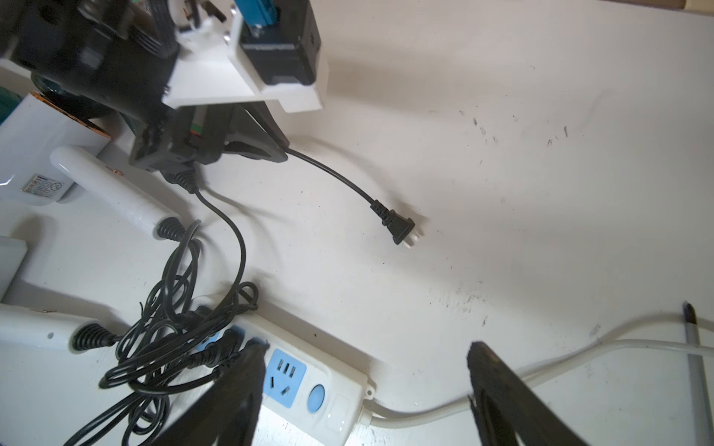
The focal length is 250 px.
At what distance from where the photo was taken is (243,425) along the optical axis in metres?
0.08

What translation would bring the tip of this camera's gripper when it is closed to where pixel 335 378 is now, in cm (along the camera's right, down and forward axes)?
(-2.2, 7.6, 11.8)

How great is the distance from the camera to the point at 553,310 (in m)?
0.23

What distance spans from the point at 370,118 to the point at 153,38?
0.692 ft

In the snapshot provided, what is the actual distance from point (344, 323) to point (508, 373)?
190mm

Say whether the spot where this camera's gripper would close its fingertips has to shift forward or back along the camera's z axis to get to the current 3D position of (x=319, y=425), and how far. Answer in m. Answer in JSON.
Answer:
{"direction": "forward", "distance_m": 0.110}

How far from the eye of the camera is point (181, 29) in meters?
0.14

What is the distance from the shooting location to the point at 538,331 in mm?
230

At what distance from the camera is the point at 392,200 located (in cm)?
27.9

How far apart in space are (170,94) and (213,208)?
15.5 centimetres

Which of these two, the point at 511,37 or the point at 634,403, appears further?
the point at 511,37

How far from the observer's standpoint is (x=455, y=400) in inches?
8.79

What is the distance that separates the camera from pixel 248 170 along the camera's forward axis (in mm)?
310

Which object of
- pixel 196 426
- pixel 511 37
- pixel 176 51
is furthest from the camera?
pixel 511 37

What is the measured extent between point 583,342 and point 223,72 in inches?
13.50

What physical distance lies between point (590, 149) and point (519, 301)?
0.18 m

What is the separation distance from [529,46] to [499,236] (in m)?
0.24

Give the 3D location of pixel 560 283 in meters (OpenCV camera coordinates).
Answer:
(0.191, 0.057, 0.239)

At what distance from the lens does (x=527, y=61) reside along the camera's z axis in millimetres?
311

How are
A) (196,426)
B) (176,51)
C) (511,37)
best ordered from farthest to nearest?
(511,37), (176,51), (196,426)

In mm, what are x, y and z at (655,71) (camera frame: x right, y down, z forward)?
(343, -160, 289)

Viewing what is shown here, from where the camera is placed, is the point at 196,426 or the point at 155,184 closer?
the point at 196,426

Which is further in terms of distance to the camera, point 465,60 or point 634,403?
point 465,60

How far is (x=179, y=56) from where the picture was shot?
0.15m

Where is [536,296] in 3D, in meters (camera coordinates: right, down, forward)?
(0.167, 0.069, 0.238)

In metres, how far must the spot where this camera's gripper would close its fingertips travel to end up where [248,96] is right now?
0.14

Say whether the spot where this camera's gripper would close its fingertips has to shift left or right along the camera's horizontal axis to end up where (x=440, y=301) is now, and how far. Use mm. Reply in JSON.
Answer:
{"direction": "right", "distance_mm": 78}
